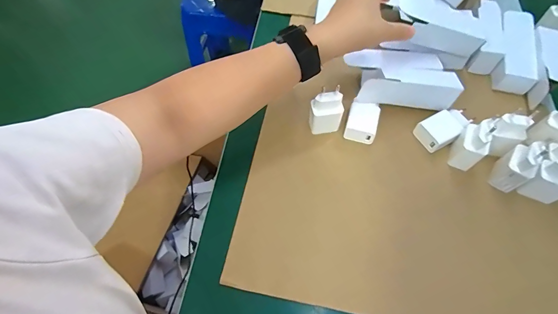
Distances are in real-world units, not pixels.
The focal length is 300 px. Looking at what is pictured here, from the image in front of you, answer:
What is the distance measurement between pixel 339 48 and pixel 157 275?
0.697 meters

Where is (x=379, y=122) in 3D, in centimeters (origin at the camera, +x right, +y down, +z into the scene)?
(13.7, -4.7, 41.4)

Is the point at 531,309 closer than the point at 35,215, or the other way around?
the point at 35,215

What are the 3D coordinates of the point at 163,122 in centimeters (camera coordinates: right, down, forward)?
(-11.4, -3.4, 30.2)

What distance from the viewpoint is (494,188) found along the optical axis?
38.4 centimetres

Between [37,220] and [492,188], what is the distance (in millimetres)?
460

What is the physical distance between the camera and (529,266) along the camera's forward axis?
0.348 m

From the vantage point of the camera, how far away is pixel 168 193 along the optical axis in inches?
30.59

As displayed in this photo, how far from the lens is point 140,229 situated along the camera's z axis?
74.4cm

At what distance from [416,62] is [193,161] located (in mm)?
617

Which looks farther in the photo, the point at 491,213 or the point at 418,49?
the point at 418,49

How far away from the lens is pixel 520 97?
438mm

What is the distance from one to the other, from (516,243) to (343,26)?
0.327 metres

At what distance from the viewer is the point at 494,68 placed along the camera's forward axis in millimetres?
450

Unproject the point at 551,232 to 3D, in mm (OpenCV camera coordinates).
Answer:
(315, 87, 352)

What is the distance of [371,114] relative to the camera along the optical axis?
402 millimetres

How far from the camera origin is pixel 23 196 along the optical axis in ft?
0.574

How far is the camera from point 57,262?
0.609 feet

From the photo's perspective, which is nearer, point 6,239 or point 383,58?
point 6,239

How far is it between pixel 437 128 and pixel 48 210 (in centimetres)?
40.5

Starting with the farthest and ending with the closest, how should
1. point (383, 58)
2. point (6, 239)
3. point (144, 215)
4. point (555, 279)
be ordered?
point (144, 215) > point (383, 58) > point (555, 279) > point (6, 239)

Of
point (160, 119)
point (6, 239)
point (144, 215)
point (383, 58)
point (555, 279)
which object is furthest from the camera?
point (144, 215)

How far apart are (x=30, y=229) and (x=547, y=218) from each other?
0.494 metres
